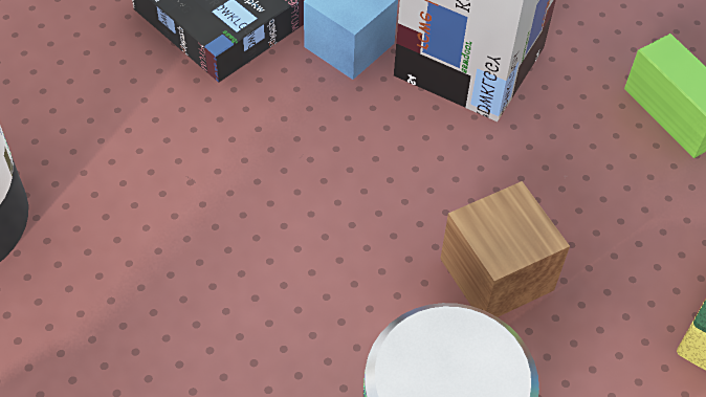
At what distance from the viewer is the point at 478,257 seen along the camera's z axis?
1.881 ft

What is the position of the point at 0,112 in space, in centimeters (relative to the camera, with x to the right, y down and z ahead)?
(-21.5, -5.2, 67.8)

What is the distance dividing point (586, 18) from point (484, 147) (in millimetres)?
132

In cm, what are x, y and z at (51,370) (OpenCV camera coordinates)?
(-15.8, 9.0, 58.2)

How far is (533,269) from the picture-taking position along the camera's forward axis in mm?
579

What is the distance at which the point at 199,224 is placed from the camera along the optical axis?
2.085ft

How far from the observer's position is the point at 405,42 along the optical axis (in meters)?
0.671

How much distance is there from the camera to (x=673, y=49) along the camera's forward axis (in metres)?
0.671

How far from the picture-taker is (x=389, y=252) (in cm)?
62.8

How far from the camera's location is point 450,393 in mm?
461

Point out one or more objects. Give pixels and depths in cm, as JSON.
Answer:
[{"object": "block", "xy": [683, 95], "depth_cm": 65.3}, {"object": "cube", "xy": [350, 22], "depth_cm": 67.1}]

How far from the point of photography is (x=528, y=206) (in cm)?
59.2
